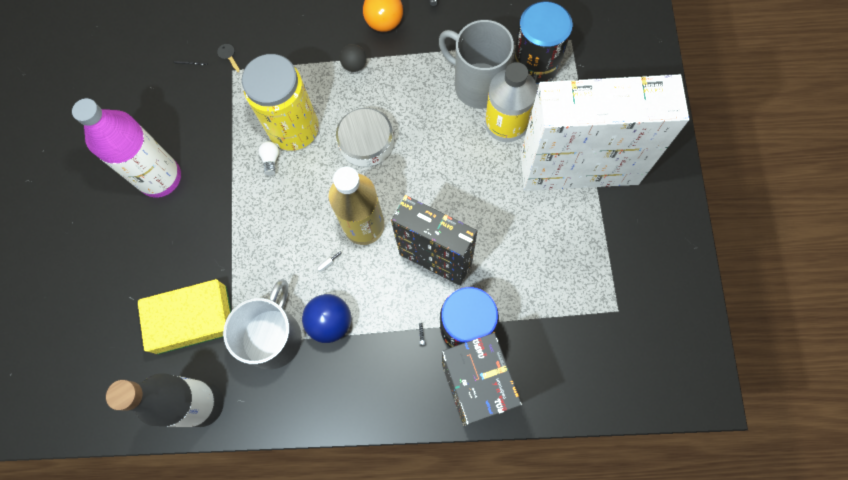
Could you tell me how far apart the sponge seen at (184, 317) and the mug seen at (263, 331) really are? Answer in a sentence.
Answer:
Measured in 3D, the distance from the sponge seen at (184, 317) to the mug seen at (263, 331) is 107mm.
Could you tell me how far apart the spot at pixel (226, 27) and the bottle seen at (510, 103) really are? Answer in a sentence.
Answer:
Measured in 3D, the distance from the spot at pixel (226, 27) to the bottle seen at (510, 103) is 504mm.
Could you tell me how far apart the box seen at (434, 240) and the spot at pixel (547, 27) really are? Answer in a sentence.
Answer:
Measured in 3D, the distance from the box seen at (434, 240) to the spot at pixel (547, 27) is 369mm.
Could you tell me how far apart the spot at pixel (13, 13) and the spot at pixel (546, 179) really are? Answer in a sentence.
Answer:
Measured in 3D, the distance from the spot at pixel (13, 13) to the spot at pixel (546, 179) is 925mm.
